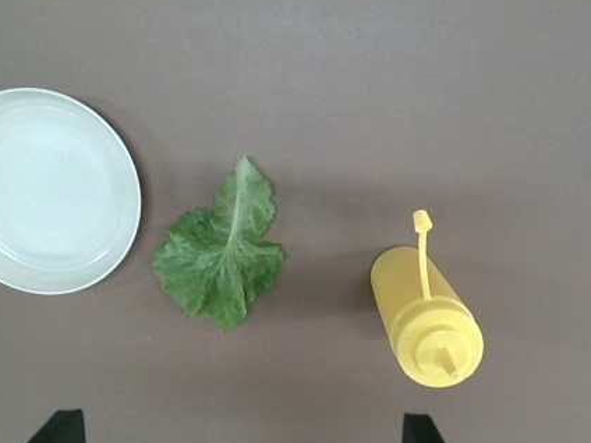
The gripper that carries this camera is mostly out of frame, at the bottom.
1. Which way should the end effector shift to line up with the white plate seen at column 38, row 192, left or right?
Left
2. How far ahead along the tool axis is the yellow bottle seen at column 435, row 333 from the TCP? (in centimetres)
20.3 centimetres
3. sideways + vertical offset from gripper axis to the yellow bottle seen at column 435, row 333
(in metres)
Right by 0.116 metres and down by 0.035 metres
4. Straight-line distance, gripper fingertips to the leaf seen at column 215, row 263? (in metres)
0.367 metres
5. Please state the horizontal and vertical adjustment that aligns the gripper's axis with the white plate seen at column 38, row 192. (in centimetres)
Left by 22.9 centimetres and up by 5.4 centimetres
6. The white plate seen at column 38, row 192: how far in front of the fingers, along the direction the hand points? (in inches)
14.8 inches
